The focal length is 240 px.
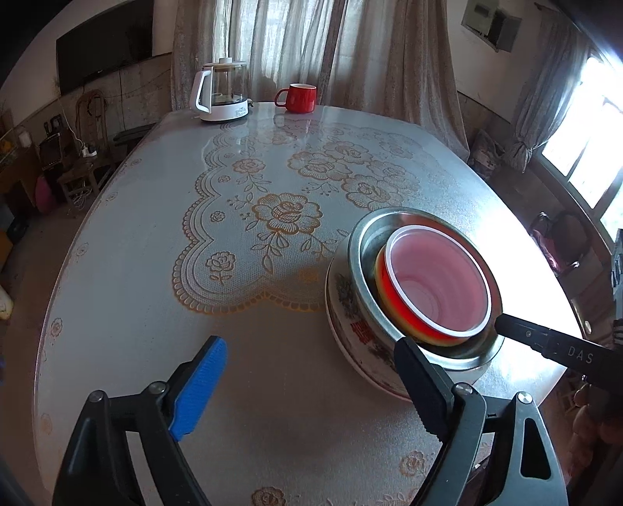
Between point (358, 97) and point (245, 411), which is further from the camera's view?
point (358, 97)

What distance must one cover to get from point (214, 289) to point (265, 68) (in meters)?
1.77

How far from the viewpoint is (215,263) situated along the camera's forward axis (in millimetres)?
246

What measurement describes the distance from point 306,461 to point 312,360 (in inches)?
3.58

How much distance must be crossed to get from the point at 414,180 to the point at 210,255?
0.42 m

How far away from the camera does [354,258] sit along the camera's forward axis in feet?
0.60

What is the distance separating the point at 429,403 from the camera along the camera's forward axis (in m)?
0.07

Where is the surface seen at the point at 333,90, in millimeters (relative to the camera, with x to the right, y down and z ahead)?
(176, -1378, 1427)

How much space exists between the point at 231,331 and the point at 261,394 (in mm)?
63

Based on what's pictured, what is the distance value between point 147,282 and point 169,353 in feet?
0.29

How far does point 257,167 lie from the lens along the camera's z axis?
37.4 cm

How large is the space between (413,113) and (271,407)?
6.382ft

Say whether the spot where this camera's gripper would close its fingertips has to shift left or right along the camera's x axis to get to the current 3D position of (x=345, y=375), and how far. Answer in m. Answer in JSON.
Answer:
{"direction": "right", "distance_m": 0.032}

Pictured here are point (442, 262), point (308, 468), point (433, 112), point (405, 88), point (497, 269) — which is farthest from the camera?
point (433, 112)

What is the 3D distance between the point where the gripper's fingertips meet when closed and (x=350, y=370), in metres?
0.09

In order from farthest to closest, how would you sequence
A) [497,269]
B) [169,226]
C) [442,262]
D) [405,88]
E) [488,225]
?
[405,88] > [488,225] > [497,269] > [169,226] > [442,262]

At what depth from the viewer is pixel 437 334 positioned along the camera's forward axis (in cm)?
15.2

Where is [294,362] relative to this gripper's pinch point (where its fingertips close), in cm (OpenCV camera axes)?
(-1.3, 4.4, 6.7)

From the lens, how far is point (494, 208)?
1.519 feet

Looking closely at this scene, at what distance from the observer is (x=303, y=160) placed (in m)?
0.41

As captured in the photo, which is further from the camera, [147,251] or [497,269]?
[497,269]

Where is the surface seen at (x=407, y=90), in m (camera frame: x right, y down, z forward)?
(0.719, -1.338, 1.279)

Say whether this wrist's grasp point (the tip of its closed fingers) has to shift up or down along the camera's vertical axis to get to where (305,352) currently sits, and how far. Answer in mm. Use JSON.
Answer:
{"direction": "down", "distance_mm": 36}

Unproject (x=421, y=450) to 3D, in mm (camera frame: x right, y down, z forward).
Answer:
(102, 163, 156)

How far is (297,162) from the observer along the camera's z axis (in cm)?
40.0

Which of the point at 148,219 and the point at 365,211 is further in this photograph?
the point at 365,211

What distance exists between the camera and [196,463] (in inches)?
5.07
